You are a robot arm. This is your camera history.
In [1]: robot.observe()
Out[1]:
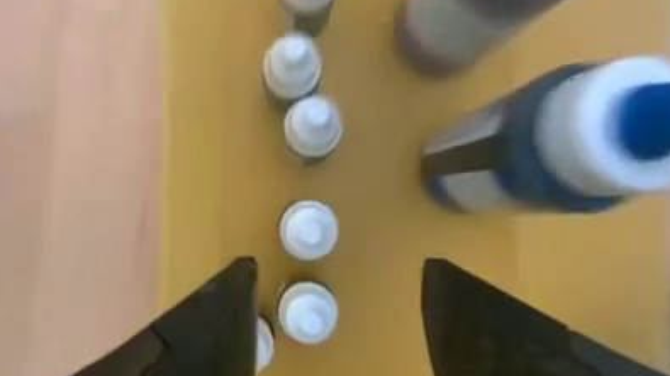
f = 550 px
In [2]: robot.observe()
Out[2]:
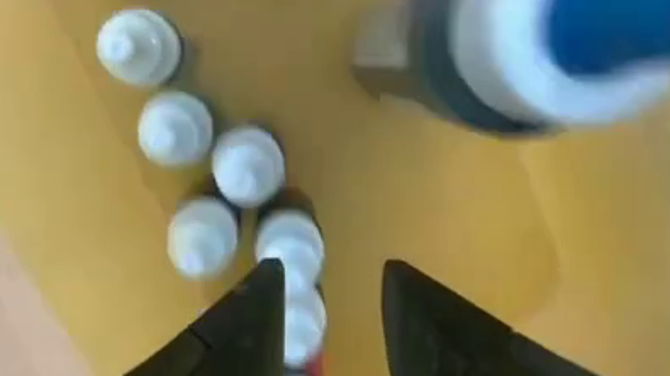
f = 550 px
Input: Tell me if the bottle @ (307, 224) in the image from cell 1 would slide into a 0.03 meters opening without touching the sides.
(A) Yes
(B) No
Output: A
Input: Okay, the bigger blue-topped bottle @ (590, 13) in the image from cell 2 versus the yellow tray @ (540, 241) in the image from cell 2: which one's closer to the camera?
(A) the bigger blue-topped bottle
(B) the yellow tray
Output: A
